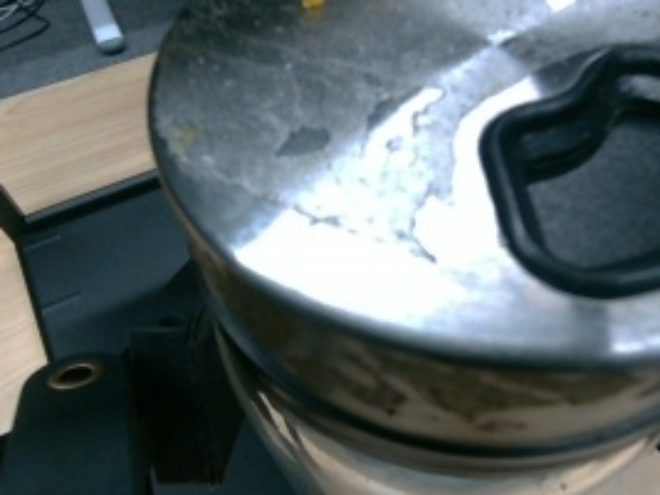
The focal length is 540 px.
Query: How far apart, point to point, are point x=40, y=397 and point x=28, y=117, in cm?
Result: 29.8 centimeters
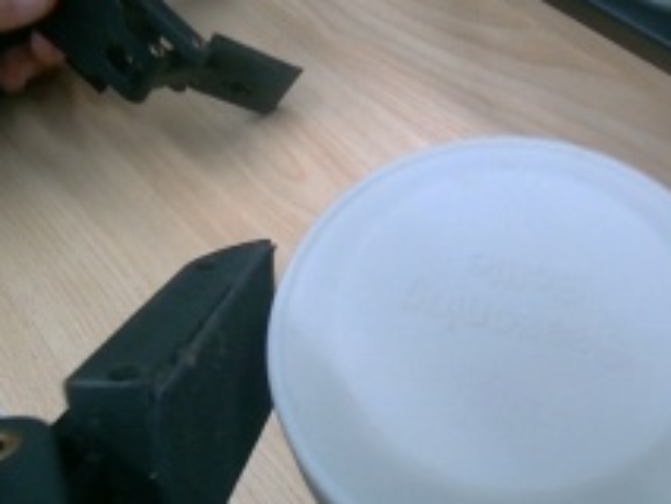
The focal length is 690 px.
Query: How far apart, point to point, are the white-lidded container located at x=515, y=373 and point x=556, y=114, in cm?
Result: 21.0 centimeters
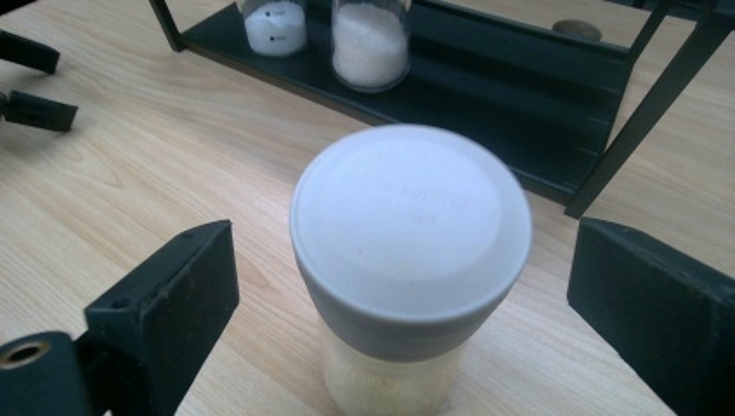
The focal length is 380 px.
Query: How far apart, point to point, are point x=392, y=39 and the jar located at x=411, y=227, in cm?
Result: 22.7 centimeters
